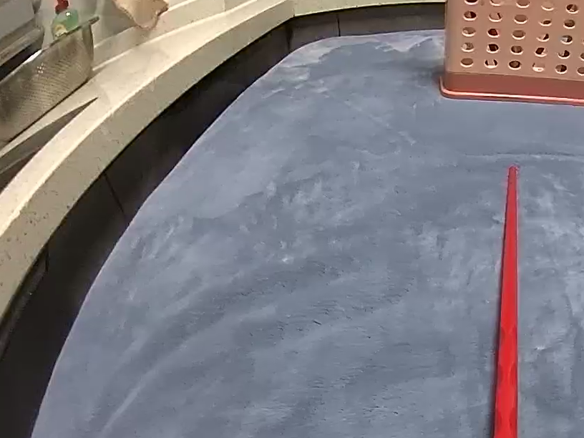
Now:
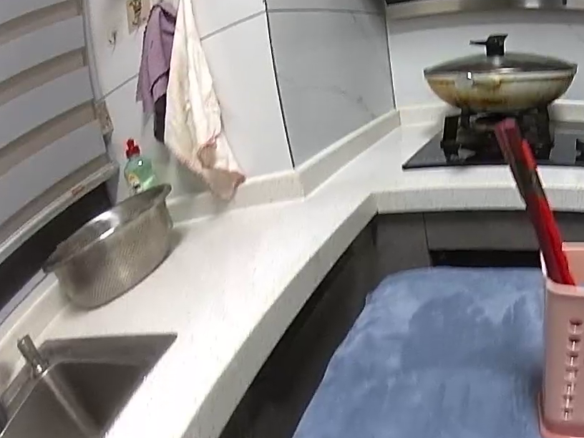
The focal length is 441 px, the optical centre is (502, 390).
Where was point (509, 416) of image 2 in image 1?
[411, 88]
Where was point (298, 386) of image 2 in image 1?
hidden
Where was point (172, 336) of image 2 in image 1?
[86, 105]
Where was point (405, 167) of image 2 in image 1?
out of view
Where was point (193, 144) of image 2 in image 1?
out of view
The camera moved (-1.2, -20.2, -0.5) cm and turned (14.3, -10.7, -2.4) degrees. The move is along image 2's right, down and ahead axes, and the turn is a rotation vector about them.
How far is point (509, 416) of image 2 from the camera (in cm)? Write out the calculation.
In image 1: (411, 88)
Lens distortion: too large to triangulate
Depth ≈ 38.2 cm
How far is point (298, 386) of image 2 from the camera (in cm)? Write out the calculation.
In image 1: hidden, so can't triangulate
Depth ≈ 50.9 cm
